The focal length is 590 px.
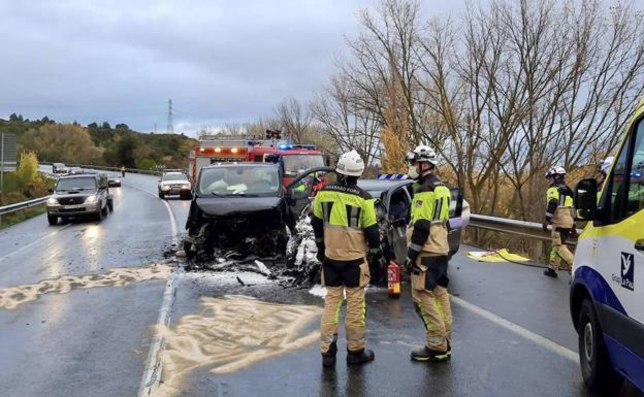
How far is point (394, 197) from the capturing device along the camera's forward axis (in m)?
9.01

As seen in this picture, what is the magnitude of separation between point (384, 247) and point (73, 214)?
15.0 metres

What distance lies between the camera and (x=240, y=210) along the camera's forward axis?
10.3 metres

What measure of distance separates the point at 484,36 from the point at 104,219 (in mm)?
15307

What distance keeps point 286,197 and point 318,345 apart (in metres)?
5.61

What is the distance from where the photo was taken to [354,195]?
516 centimetres

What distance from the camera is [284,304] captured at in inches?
295

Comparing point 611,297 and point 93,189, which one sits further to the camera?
point 93,189

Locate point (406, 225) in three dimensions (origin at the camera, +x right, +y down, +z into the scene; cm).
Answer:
(123, 39, 852)

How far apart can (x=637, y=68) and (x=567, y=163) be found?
3831 mm

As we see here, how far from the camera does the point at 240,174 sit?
1202 centimetres

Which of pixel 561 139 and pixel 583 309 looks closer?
pixel 583 309

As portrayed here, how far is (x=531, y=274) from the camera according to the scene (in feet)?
32.0

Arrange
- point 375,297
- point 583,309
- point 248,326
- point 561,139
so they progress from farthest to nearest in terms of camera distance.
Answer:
point 561,139 > point 375,297 > point 248,326 > point 583,309

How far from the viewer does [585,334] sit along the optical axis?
4605 millimetres

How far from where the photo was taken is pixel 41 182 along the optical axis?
116ft

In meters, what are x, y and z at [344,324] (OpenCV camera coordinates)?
(0.25, 1.38, 6.46)

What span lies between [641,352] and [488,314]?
11.7 feet

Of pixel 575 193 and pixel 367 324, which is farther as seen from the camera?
pixel 367 324

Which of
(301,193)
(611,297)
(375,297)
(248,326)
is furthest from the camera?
(301,193)

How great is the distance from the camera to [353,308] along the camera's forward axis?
515 cm

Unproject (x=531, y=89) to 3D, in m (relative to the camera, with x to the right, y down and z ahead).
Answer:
(7.41, -3.86, 20.73)

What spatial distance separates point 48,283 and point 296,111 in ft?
160
